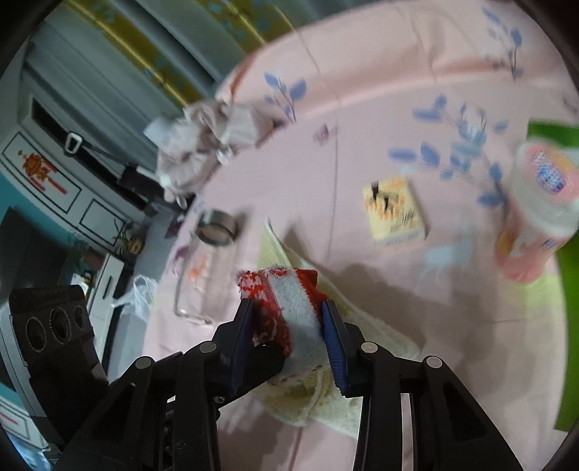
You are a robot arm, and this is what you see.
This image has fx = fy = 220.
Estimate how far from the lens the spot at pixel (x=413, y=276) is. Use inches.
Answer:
7
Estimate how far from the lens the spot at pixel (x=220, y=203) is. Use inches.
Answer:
17
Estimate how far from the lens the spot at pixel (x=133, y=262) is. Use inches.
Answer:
71
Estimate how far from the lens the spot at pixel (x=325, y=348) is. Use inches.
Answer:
4
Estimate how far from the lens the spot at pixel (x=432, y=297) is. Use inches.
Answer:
6
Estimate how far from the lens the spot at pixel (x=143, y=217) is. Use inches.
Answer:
81
